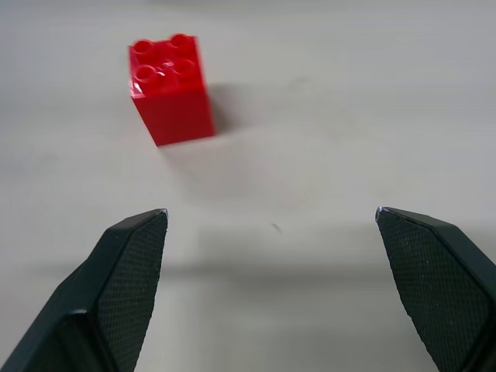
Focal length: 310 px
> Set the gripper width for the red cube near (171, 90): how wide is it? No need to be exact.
3cm
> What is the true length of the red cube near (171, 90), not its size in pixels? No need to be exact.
5cm
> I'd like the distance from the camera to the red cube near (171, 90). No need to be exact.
13cm
